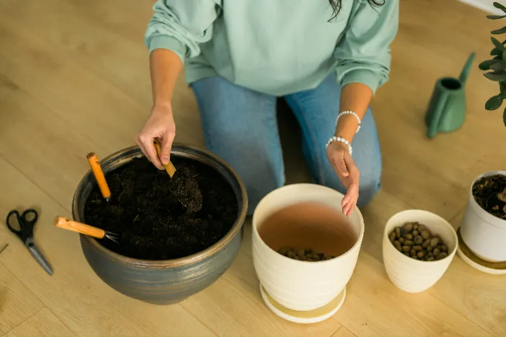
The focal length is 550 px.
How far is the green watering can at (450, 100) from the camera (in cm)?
151.8
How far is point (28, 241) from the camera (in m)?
1.273
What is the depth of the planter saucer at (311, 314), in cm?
112.7
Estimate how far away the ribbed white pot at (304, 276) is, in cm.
103.7
